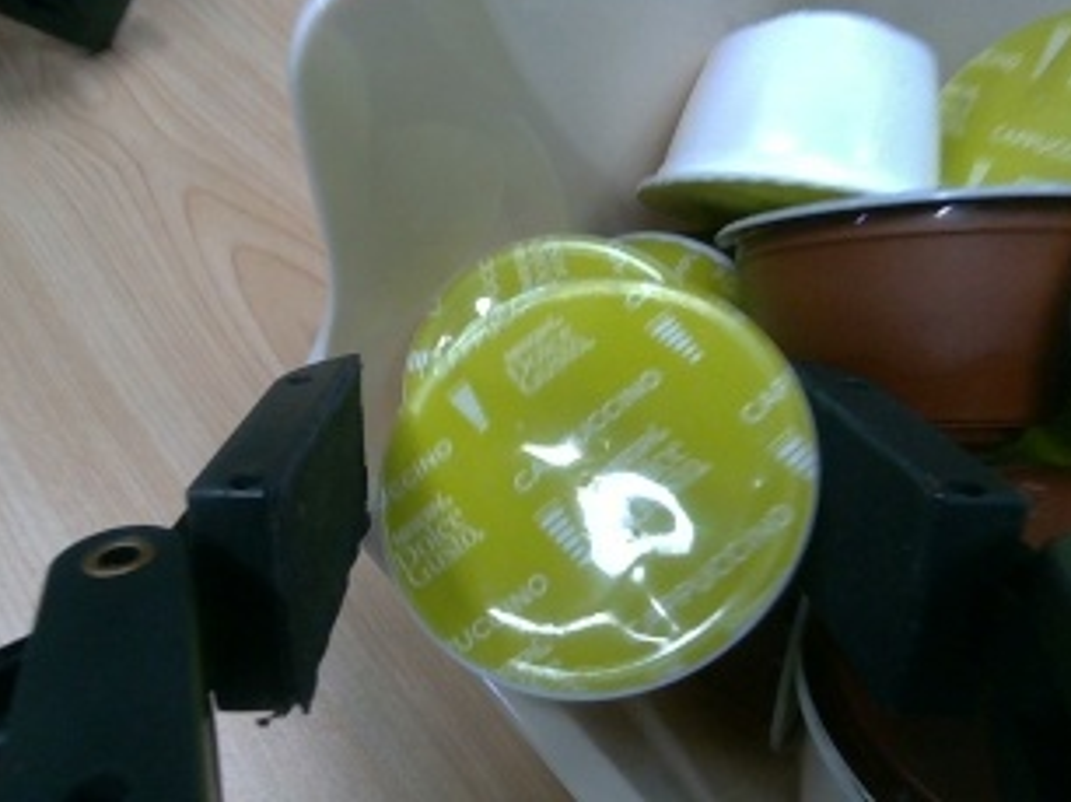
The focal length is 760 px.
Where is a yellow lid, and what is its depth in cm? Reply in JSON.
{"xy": [600, 464], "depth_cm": 8.5}
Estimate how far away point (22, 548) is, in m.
0.167
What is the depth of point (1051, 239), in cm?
8.6
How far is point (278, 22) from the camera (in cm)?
26.4
